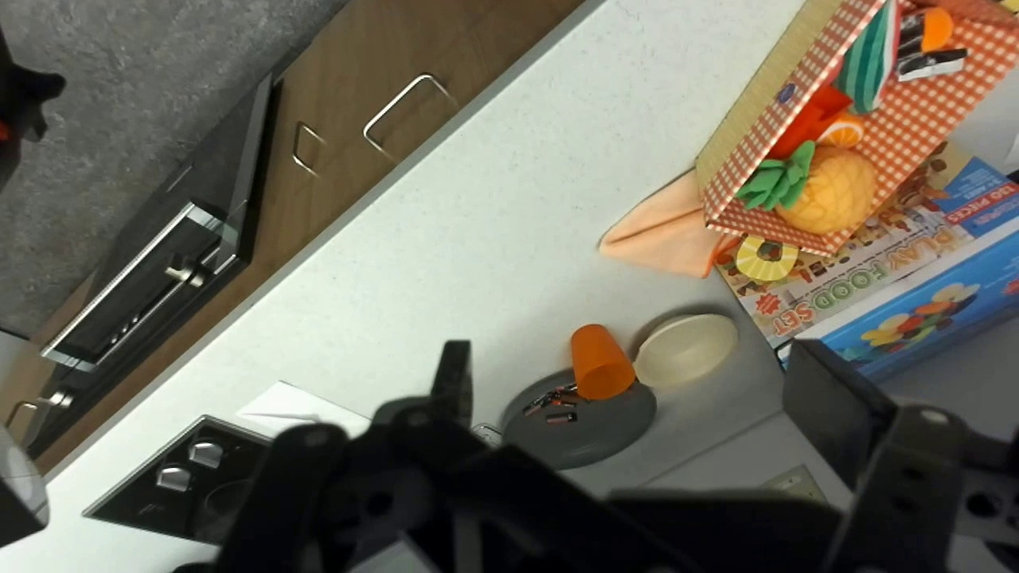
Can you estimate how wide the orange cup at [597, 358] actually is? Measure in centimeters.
~7.6 cm

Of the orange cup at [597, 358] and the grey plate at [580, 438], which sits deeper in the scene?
the grey plate

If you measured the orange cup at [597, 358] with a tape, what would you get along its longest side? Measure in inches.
~4.2 in

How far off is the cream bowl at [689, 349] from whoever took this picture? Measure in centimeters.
~85.9 cm

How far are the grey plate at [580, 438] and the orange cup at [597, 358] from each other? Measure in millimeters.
~223 mm

